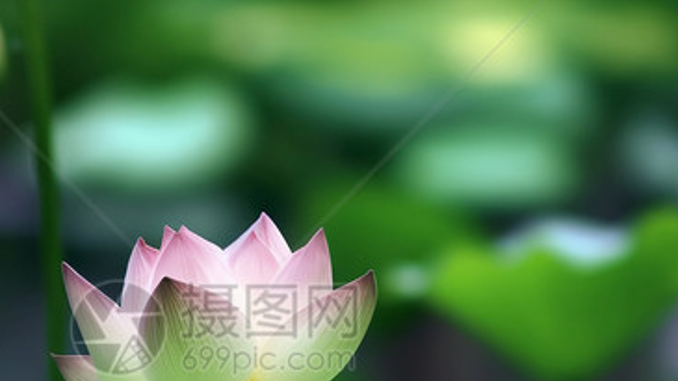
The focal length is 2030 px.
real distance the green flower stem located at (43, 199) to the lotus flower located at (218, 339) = 37 cm
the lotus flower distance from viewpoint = 104 cm
